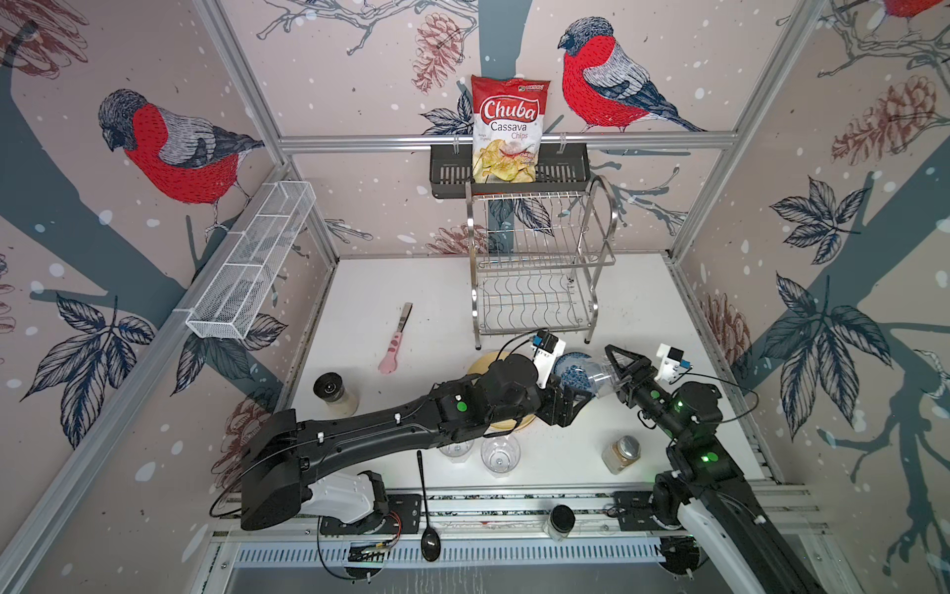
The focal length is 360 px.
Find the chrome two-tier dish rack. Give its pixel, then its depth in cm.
(538, 272), 111.9 cm
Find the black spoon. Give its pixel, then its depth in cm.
(431, 548), 70.7 cm
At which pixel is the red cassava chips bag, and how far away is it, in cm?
(508, 113), 84.2 cm
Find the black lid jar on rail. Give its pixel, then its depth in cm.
(562, 520), 65.2 cm
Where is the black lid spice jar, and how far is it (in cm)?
(329, 386), 81.2 cm
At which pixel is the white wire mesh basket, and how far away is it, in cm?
(250, 258), 80.3 cm
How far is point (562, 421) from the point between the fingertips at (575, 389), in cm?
9.7
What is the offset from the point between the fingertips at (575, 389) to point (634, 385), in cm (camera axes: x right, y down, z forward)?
10.7, -1.1, -1.3
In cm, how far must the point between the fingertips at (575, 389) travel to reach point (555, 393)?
11.2
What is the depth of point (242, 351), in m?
0.84
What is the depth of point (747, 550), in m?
0.51
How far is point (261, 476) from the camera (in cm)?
43.7
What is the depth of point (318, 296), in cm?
119.1
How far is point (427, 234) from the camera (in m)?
1.22
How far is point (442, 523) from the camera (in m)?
0.74
